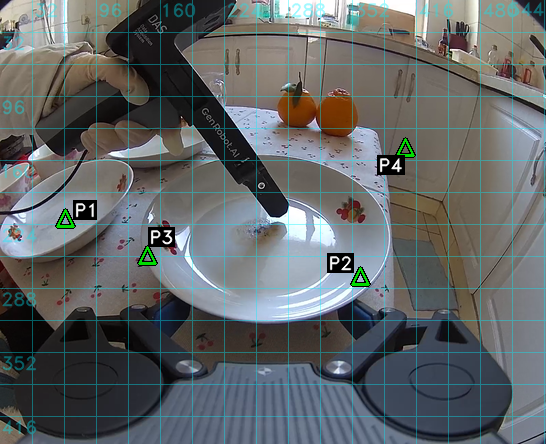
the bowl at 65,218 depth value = 8.8 inches.
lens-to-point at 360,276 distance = 5.1 inches.
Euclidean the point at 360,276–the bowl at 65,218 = 11.7 inches.
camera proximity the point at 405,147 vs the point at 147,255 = The point at 147,255.
